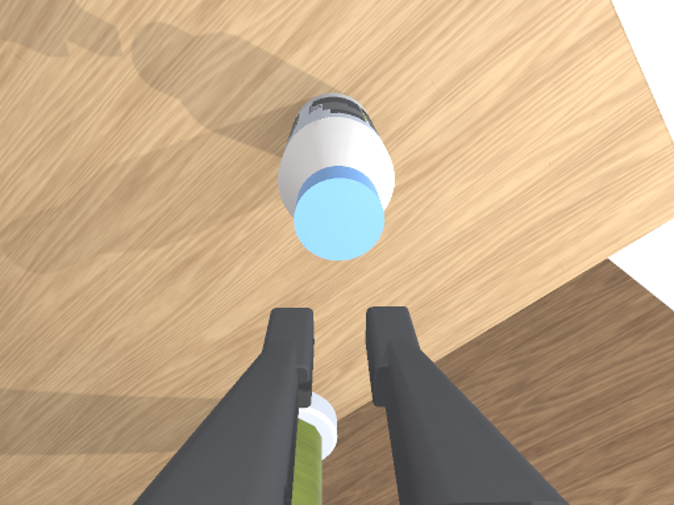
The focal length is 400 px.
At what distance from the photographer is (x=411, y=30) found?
21.4cm

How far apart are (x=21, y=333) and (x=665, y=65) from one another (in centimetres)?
113.8

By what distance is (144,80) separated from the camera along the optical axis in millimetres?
222

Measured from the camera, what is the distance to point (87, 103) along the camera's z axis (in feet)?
0.745

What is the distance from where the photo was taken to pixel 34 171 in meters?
0.245

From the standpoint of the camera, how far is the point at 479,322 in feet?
1.030

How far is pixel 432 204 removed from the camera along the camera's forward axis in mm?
263

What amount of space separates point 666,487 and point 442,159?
17.85 inches

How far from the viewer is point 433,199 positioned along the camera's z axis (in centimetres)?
26.2

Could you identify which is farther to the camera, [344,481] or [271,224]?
[344,481]

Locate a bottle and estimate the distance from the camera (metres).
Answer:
[338,190], 0.126 metres

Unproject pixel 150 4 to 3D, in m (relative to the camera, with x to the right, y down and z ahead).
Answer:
(-0.096, -0.128, 0.205)

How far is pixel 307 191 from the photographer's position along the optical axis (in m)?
0.126

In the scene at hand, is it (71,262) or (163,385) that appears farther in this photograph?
(163,385)

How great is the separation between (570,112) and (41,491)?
57.8 centimetres

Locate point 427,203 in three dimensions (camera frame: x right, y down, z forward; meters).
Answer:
(0.060, -0.033, 0.263)

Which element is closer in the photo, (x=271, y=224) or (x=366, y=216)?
(x=366, y=216)

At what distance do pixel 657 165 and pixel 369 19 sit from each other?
205 millimetres
